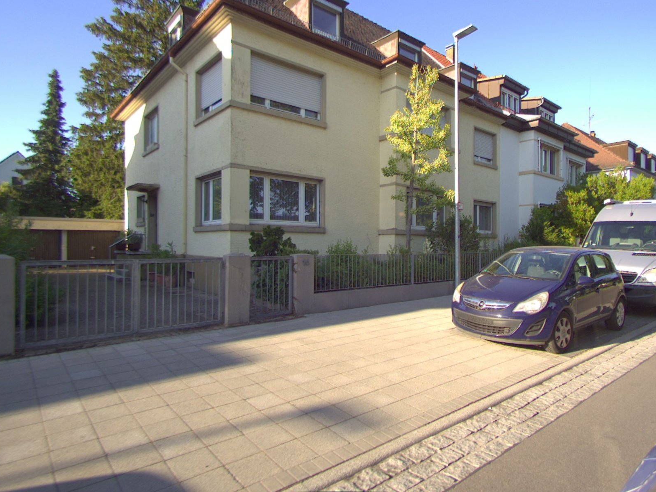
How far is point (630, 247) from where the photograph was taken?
9.08 m

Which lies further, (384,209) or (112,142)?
(112,142)

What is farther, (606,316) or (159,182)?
(159,182)

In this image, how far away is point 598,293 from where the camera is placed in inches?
255

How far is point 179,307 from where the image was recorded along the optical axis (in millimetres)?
8636

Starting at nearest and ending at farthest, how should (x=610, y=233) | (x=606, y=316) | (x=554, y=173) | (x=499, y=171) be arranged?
(x=606, y=316) < (x=610, y=233) < (x=499, y=171) < (x=554, y=173)

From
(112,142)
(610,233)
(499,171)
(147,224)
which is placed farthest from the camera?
(112,142)

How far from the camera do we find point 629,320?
793 centimetres

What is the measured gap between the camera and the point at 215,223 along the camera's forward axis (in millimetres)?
11529

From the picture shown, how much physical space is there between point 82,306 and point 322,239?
243 inches

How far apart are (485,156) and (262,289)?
45.4ft

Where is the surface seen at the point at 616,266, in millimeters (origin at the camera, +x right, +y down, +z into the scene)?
(5291, 365, 7283)

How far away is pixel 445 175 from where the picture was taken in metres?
14.6

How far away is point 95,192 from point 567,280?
118ft

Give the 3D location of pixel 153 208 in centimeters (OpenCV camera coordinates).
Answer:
(-674, -141, 1606)

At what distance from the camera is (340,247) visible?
10.2 m

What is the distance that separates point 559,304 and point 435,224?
7.47 m

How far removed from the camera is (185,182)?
12.7 metres

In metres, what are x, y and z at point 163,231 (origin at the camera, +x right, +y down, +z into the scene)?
(-5.78, -0.49, 14.54)

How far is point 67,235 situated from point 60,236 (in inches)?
12.5

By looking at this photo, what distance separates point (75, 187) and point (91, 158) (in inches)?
147

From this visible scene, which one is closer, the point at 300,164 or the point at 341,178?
the point at 300,164

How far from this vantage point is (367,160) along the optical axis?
13.2 metres
